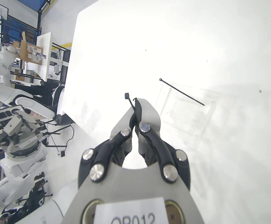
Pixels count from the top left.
> Could you estimate how far the spot at (231,163) is from the camera? Answer in a sentence.
The distance between the lens and the spot at (231,163) is 15.9 centimetres.
> How far is the spot at (197,81) from me, looking through this camera? Answer in a sentence.
Looking through the camera, the spot at (197,81) is about 19.4 centimetres away.
> If you measured from the camera, how much farther would the spot at (35,4) be than the spot at (106,59)? Answer in a sentence.
Subtracting the depth of the spot at (106,59) from that of the spot at (35,4) gives 259.6 centimetres.
